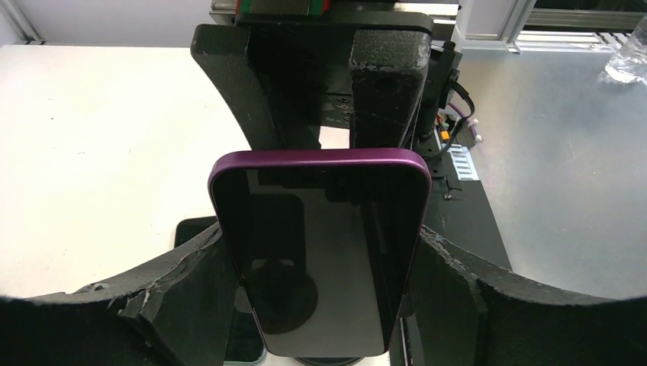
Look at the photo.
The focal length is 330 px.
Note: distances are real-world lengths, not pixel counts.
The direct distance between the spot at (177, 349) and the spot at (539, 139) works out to 577 mm.
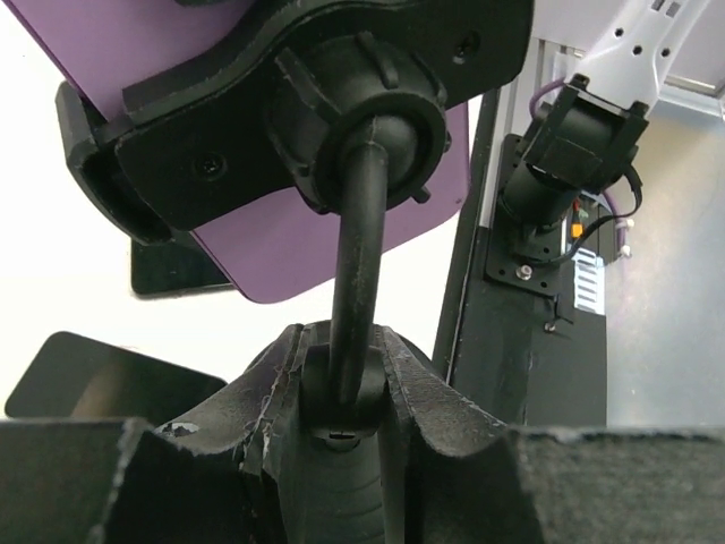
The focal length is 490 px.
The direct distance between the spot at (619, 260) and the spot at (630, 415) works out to 158 mm.
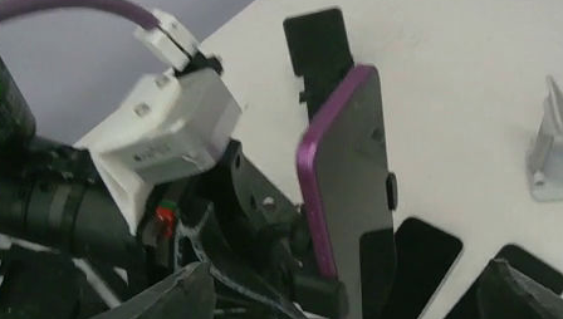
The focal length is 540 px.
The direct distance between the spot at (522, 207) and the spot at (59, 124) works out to 645 mm.
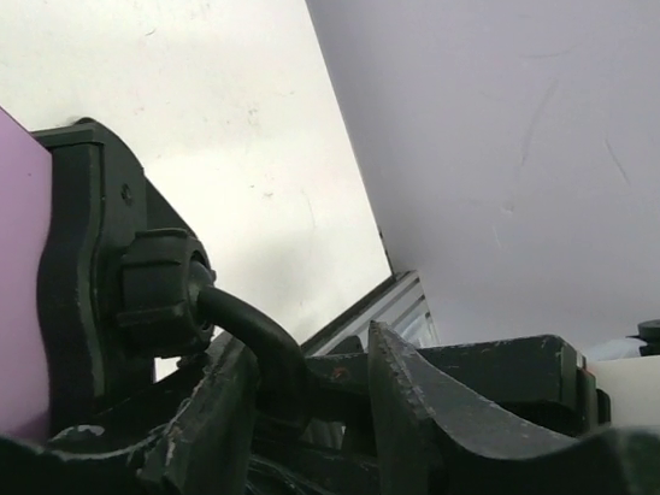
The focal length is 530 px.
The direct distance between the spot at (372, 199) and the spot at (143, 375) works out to 700 mm.
